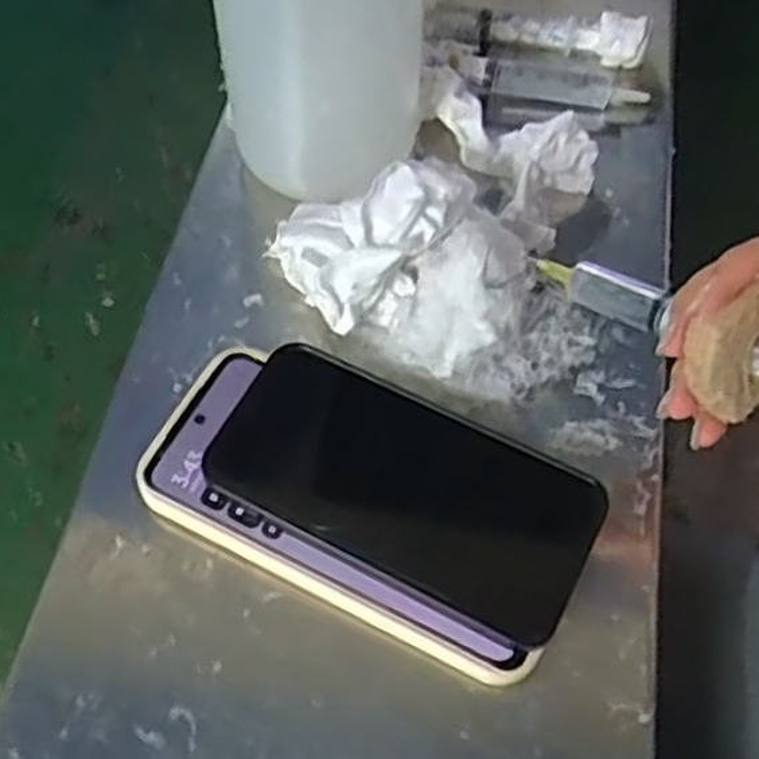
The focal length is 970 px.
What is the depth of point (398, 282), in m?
0.388
